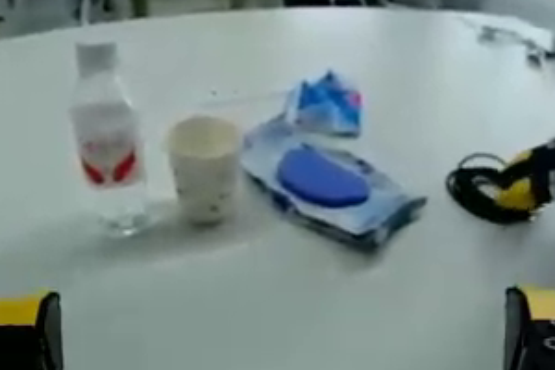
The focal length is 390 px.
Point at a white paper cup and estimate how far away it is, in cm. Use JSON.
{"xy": [204, 143], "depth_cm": 34.3}
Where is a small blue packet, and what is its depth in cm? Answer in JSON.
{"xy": [324, 106], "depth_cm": 51.4}
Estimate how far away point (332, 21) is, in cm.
112.6
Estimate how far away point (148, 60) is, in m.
0.74
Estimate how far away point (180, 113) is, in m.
0.55
